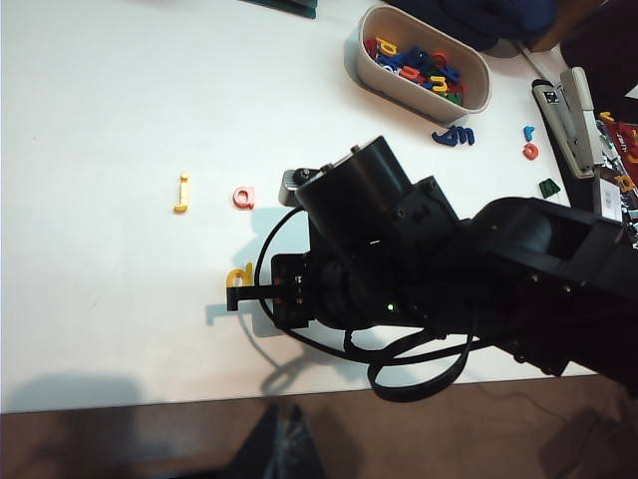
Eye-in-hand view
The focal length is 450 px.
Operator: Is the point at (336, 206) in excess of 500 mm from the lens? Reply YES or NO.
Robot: NO.
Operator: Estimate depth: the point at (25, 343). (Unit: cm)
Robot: 36.0 cm.
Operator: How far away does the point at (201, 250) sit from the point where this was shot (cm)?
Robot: 43.5 cm.
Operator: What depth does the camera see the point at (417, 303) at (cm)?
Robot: 23.2 cm.
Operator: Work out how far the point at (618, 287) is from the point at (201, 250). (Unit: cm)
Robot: 34.8 cm.
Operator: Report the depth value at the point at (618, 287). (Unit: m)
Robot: 0.178 m.
